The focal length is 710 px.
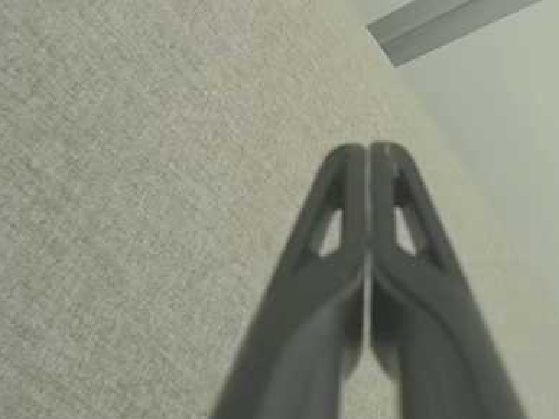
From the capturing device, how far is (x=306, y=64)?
357mm

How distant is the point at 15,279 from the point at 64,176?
0.034 m

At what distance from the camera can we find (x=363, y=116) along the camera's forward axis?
0.391 metres

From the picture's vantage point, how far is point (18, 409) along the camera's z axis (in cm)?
17.8

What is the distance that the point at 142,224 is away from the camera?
226 mm

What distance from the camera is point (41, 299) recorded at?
190 millimetres

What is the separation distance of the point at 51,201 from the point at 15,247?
18 millimetres

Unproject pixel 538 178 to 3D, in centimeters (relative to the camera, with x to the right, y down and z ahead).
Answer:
(31.9, -3.8, 85.5)

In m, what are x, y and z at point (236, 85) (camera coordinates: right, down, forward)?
(-0.018, -0.052, 0.293)

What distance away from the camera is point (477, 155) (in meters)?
0.856

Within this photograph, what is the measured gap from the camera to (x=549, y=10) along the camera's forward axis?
0.714m

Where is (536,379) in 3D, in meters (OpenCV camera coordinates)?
(0.175, 0.115, 0.485)

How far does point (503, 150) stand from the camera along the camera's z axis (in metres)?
0.844

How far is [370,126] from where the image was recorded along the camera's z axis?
0.396 meters
